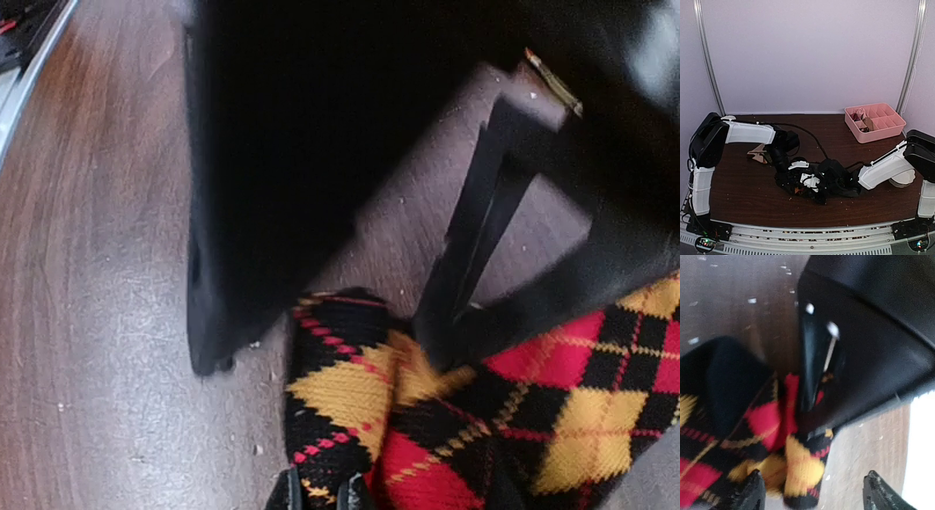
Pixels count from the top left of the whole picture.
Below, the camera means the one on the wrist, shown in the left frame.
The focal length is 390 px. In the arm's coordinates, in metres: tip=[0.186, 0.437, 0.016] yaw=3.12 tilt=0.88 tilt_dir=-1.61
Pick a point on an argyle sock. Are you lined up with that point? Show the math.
Argyle sock: at (540, 393)
Where the gripper would land, going straight down: (320, 484)
Gap right in the picture ≈ 0.069 m
Gap up in the picture ≈ 0.020 m
Picture right, in the arm's axes = (cos(yaw), sin(yaw)) = (cos(3.12), sin(3.12)) = (-1.000, 0.022)
Picture up, in the arm's axes = (-sin(yaw), cos(yaw)) = (-0.022, -1.000)
Move = gap right × picture right + gap up × picture up = 0.069 × (-1.000, 0.022) + 0.020 × (-0.022, -1.000) = (-0.069, -0.018) m
Goal = tip + move = (0.186, 0.437) + (-0.069, -0.018) = (0.117, 0.419) m
Length of the move = √((-0.069)² + (-0.018)²) = 0.071 m
Lined up (within 0.02 m)? 0.071 ≥ 0.02, so no
